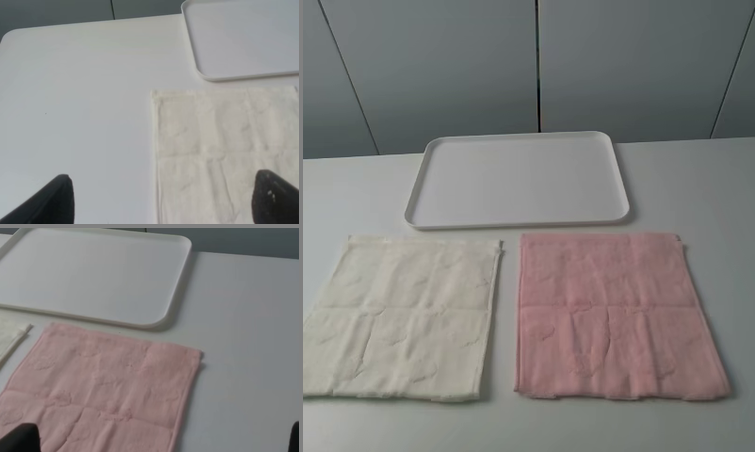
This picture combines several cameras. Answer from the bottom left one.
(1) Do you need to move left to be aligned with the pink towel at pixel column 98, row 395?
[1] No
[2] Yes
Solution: 2
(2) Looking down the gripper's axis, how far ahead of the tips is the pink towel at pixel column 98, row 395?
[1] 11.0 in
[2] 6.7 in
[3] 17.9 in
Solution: 1
